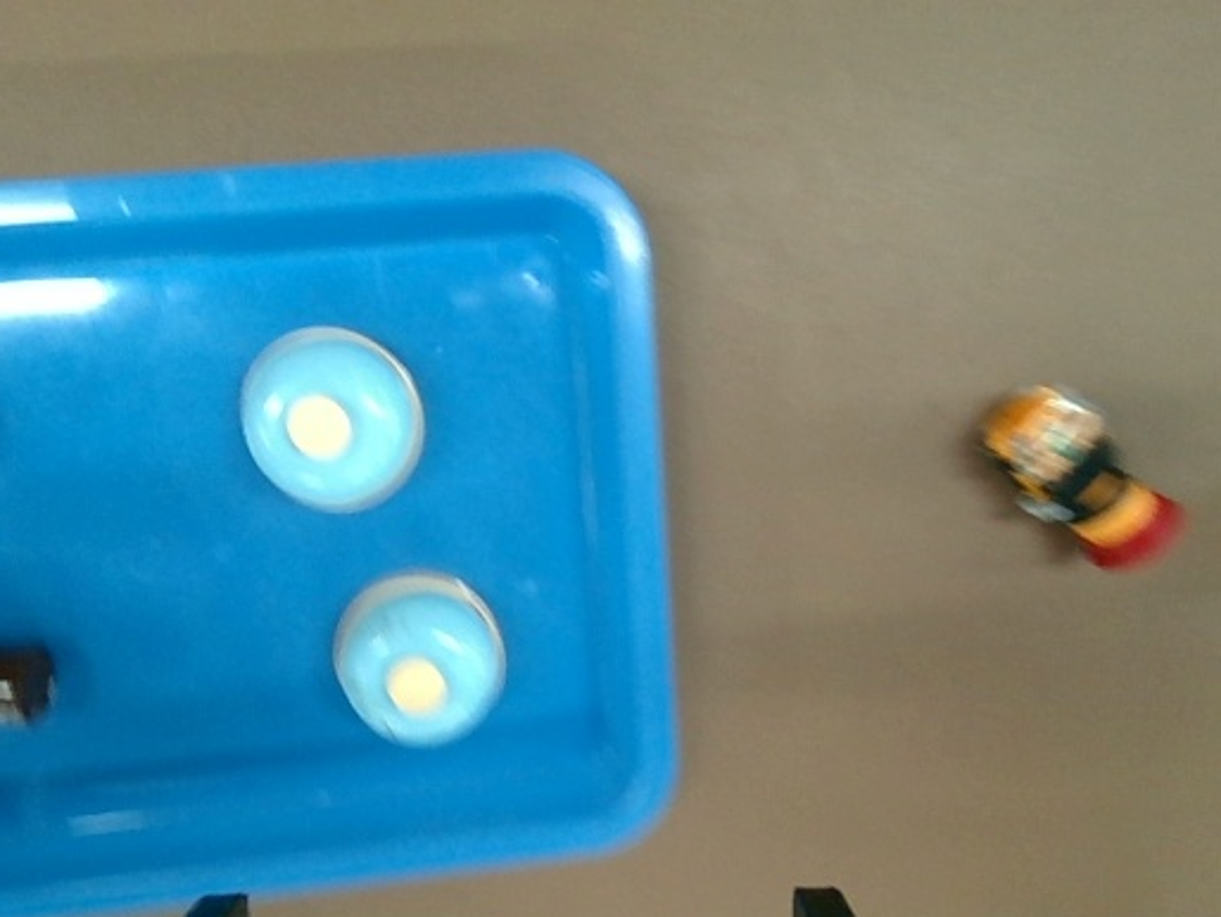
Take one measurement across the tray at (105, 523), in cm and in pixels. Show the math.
Actual span ~ 26.3 cm
Opposite edges: (210, 172), (251, 890)
Span in pixels = sqrt((251 - 210)**2 + (890 - 172)**2) = 719 px
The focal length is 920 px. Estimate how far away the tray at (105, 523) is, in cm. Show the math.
Distance from the camera = focal length * actual span / span in pixels = 920 * 26.3 / 719 = 33.7 cm
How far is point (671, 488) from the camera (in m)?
0.370
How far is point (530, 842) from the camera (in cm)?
36.7
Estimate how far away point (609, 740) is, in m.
0.381
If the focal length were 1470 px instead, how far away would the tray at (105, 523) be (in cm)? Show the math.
Distance from the camera = focal length * actual span / span in pixels = 1470 * 26.3 / 719 = 53.8 cm
